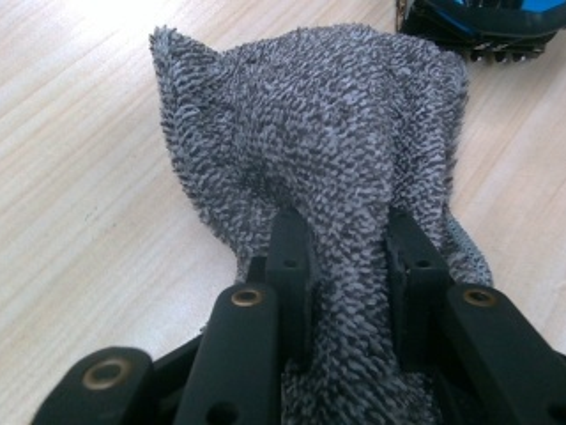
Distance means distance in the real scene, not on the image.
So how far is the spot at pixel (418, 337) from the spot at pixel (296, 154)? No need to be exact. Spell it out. Five centimetres
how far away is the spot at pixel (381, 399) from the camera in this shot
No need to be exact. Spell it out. Eight centimetres
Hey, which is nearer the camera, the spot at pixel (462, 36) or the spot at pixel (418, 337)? The spot at pixel (418, 337)
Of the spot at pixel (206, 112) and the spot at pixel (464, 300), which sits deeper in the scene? The spot at pixel (206, 112)
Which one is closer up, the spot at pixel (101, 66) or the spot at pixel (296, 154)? The spot at pixel (296, 154)
